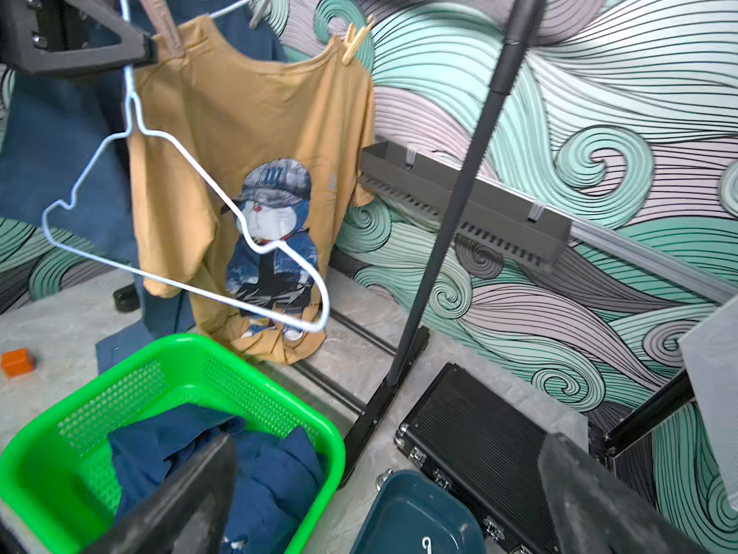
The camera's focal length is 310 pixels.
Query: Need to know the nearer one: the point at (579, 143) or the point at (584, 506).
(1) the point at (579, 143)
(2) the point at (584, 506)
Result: 2
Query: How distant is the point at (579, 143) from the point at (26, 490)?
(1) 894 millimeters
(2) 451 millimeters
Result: 1
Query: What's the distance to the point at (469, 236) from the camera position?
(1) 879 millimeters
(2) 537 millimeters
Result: 2
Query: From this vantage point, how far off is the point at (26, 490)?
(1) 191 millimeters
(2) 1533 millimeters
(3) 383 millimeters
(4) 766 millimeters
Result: 3
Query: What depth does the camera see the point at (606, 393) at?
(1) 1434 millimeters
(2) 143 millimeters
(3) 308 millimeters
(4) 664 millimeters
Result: 4
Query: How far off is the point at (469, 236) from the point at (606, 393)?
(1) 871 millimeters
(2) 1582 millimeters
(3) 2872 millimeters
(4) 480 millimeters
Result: 4
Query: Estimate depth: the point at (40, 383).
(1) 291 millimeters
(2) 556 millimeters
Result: 2
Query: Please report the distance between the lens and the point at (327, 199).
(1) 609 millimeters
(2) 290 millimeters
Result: 1
